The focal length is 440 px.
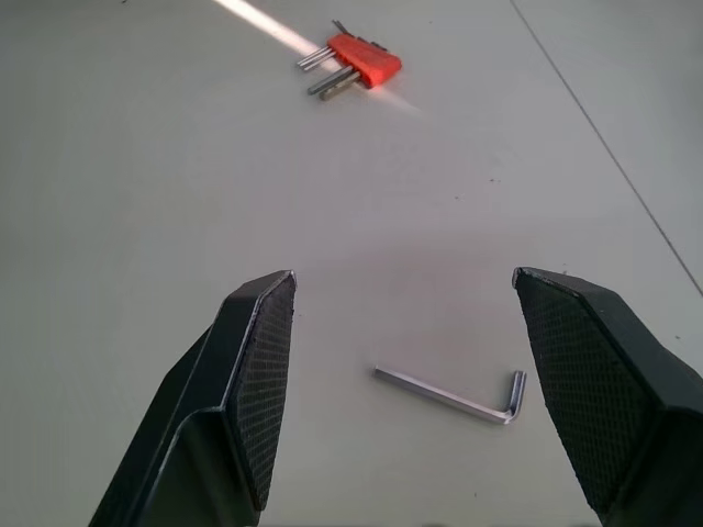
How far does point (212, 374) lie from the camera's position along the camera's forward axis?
6.3cm

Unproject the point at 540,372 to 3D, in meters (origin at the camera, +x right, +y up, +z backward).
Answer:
(0.040, -0.023, -0.090)

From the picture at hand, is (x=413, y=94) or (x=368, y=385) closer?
(x=368, y=385)

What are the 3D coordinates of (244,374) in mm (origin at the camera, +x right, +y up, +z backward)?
(-15, -17, -65)

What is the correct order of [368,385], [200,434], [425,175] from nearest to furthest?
[200,434], [368,385], [425,175]

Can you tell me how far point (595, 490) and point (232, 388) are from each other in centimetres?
6.0

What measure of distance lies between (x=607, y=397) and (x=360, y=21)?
325 millimetres

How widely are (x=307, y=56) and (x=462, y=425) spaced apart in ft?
0.81

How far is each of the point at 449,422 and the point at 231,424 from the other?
144 millimetres

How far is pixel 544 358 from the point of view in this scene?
8.9 cm

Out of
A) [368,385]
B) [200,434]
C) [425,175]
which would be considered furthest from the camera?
[425,175]

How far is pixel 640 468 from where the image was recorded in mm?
61

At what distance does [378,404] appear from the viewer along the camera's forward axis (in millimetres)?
184

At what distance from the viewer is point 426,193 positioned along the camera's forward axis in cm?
25.0

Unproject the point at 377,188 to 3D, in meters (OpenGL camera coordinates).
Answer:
(0.017, 0.043, -0.247)

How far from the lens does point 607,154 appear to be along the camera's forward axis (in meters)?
0.29

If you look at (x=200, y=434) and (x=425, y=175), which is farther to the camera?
(x=425, y=175)

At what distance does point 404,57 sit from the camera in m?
0.31

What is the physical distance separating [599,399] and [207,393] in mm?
60

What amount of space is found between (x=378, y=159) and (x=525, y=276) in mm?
174

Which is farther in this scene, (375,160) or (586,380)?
(375,160)

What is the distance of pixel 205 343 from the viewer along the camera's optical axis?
0.07 metres

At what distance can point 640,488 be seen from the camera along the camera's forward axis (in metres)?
0.06
